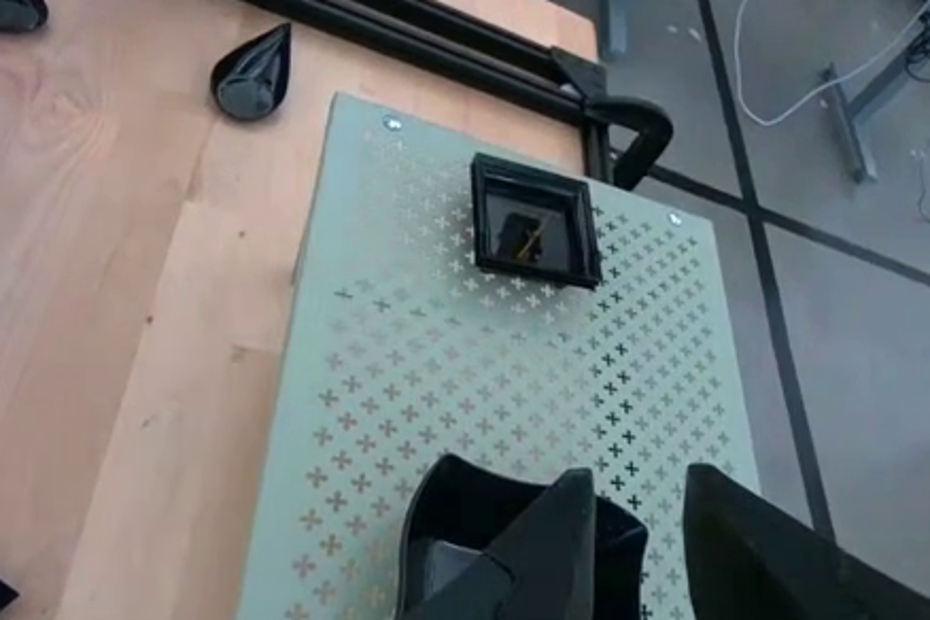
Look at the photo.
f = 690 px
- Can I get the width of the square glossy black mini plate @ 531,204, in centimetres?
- About 6.1 cm
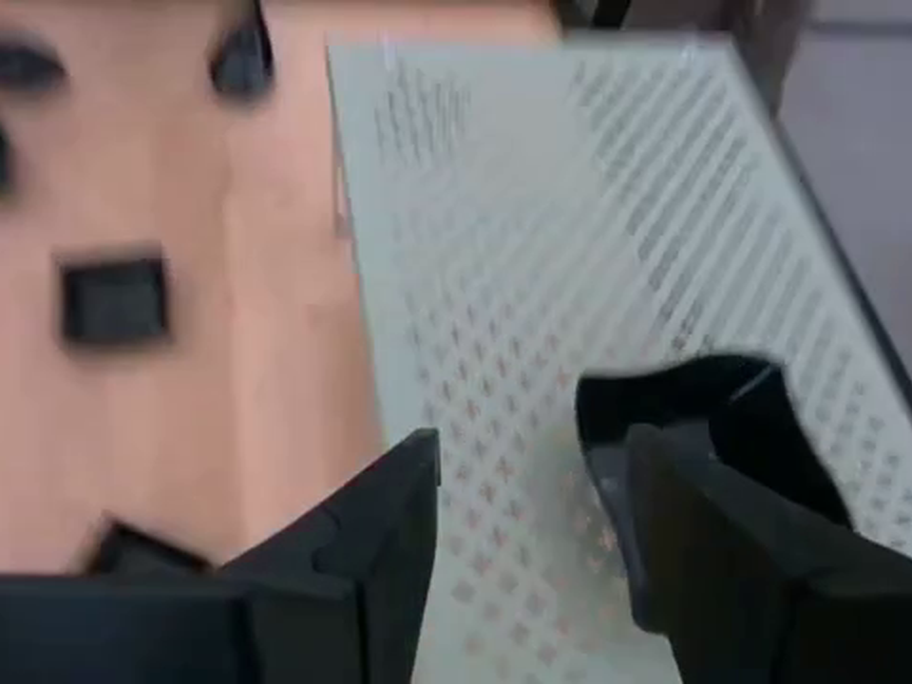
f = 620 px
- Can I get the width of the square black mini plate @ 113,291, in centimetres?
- About 6.0 cm
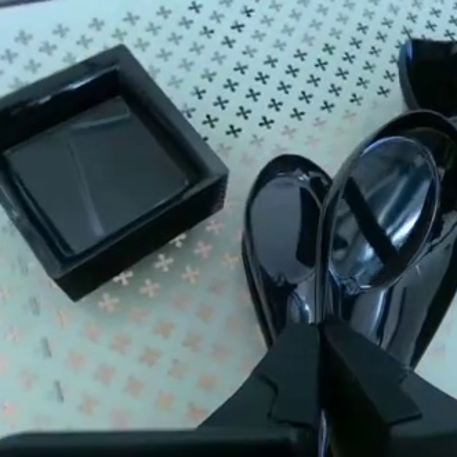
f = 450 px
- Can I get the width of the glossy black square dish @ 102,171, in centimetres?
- About 6.3 cm
